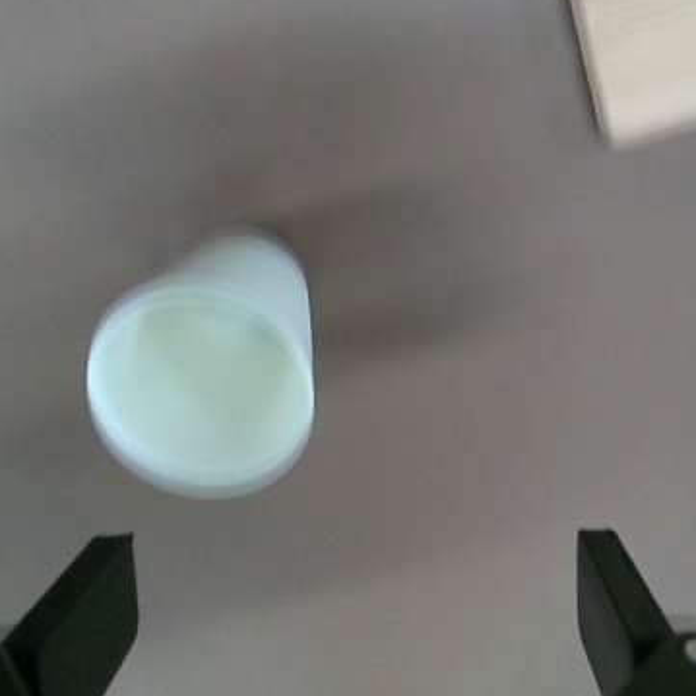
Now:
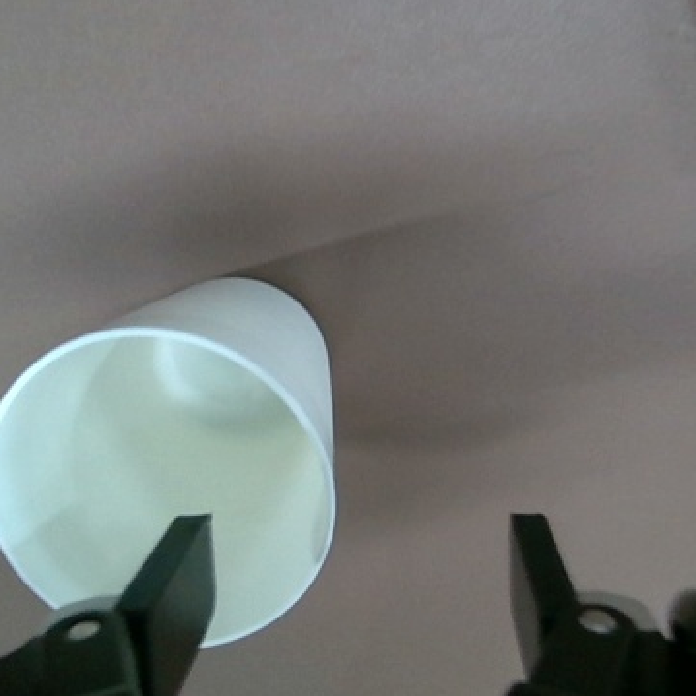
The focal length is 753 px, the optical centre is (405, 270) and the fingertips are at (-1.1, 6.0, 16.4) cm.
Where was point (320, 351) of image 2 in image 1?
[301, 287]
